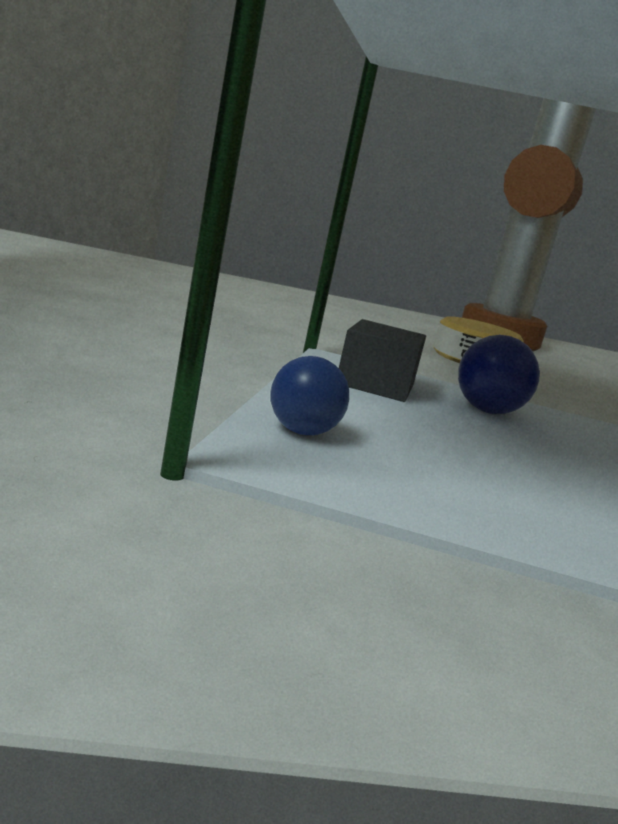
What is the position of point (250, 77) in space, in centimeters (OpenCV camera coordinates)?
(-2.2, -12.5, 27.2)

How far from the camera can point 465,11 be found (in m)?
0.351

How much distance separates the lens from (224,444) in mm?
357

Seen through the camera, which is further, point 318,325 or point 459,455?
point 318,325

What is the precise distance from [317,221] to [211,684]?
415.7cm

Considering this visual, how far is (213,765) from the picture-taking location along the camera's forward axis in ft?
0.573

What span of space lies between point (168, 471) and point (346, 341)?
21.8 centimetres

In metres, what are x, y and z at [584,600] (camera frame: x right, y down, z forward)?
(0.111, 0.076, 0.292)

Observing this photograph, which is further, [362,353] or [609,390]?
[609,390]

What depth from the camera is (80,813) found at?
176 mm

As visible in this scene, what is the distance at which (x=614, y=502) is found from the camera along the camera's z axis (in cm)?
39.7

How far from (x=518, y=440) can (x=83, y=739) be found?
1.185 feet

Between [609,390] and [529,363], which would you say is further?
[609,390]

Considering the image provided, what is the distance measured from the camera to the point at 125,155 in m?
4.313

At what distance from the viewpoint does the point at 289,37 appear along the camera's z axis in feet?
13.417

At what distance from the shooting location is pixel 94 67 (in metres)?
3.926

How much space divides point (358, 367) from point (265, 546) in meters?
0.246

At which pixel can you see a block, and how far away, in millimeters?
[381, 359], 499 millimeters
